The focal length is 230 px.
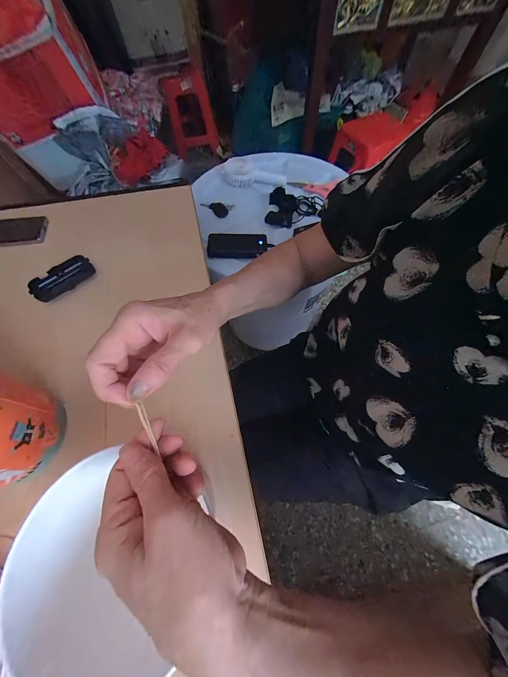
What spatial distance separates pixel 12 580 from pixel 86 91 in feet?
3.97

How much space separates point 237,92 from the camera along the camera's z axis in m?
1.76

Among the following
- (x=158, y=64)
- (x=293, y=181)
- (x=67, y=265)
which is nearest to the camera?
(x=67, y=265)

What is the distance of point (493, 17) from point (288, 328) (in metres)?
2.14

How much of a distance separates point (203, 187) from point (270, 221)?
0.863 feet

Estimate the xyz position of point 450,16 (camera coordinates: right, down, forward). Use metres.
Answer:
(0.988, -1.622, 1.166)

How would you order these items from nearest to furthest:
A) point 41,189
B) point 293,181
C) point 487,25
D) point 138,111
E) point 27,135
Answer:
point 293,181 < point 27,135 < point 41,189 < point 138,111 < point 487,25

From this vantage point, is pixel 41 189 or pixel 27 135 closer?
pixel 27 135

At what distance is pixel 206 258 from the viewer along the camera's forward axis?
0.59 meters

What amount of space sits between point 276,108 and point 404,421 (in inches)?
81.35

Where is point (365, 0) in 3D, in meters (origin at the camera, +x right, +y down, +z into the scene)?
(0.483, -1.467, 1.004)

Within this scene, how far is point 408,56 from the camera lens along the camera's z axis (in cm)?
159.6

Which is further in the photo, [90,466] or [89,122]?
[89,122]

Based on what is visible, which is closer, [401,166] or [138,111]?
[401,166]

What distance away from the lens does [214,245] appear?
23.64 inches

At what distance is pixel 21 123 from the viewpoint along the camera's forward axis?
32.18 inches

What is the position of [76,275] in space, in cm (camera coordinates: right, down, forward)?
(-36.2, -12.8, 47.2)

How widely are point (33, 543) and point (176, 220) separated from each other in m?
0.71

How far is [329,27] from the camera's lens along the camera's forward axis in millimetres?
1192

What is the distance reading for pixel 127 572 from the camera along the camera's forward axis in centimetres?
12.9

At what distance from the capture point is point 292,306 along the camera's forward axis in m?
0.43

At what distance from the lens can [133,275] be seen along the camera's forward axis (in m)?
0.76

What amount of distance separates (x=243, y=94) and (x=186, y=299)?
2.29m
